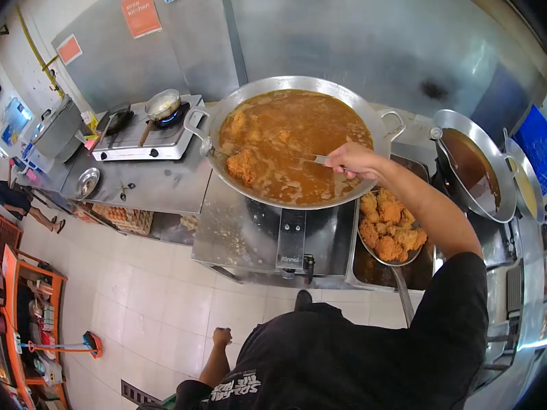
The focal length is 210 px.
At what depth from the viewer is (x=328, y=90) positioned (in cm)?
67.4

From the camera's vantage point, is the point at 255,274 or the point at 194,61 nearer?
the point at 194,61

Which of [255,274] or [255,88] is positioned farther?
[255,274]

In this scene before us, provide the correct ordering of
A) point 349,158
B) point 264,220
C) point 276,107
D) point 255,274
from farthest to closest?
point 255,274
point 264,220
point 276,107
point 349,158

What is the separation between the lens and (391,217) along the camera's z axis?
637mm

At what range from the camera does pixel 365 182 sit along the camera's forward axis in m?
0.508

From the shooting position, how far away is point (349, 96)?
25.21 inches

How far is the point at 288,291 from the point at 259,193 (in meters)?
1.095

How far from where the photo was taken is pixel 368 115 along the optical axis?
23.19 inches

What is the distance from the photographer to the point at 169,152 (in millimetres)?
851

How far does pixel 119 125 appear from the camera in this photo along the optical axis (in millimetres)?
914

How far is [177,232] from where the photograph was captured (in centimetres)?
144.9

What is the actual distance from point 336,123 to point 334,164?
26.8cm

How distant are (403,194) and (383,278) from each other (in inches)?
16.60

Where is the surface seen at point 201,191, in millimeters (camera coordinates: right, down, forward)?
(-364, -70, 1010)

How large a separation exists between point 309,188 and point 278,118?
270 millimetres

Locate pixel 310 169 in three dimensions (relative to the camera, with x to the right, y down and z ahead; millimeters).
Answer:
(97, -93, 536)

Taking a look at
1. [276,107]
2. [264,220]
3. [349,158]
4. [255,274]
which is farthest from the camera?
[255,274]

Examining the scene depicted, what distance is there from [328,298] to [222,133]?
131.1 cm

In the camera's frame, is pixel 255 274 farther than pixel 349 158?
Yes

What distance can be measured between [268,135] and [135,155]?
720 mm

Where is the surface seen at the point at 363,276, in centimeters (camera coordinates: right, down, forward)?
(31.1, 24.5, 64.6)

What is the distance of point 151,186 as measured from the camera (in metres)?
0.919
